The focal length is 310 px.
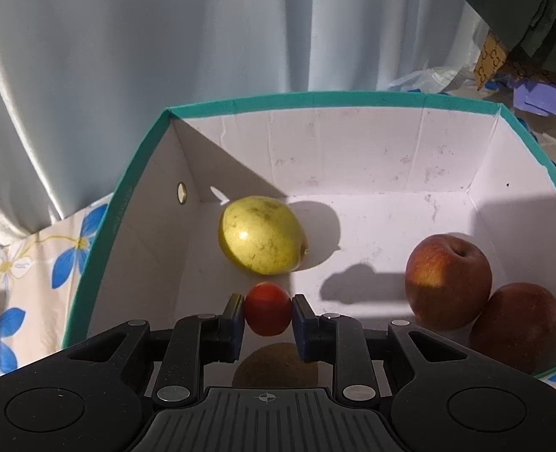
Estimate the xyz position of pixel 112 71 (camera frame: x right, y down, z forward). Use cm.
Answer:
(-15.7, -14.9, 24.5)

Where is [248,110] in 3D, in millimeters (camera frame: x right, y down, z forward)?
(-22, -88, 229)

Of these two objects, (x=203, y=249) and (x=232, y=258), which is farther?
(x=203, y=249)

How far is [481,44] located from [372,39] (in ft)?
0.947

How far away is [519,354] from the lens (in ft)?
0.424

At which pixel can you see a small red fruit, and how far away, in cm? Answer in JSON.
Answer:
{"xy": [267, 308], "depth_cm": 12.7}

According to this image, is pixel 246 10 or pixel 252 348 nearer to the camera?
pixel 252 348

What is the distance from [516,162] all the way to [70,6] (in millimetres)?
394

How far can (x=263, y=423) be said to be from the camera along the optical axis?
5.3 cm

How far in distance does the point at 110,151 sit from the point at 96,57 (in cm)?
10.8

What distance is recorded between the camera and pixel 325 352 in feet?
0.322

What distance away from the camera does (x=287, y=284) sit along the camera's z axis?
242 millimetres

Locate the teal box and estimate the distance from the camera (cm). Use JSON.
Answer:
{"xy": [126, 217], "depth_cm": 17.2}

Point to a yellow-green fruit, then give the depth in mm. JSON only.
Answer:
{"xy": [260, 241], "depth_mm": 211}

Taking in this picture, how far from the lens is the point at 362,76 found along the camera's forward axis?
395mm

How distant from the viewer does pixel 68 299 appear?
24.2 cm

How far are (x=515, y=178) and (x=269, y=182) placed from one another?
0.221 metres

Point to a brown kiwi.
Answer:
[275,365]

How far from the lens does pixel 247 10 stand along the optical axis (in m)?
0.274

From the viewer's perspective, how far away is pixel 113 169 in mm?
317

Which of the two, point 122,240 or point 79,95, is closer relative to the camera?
point 122,240
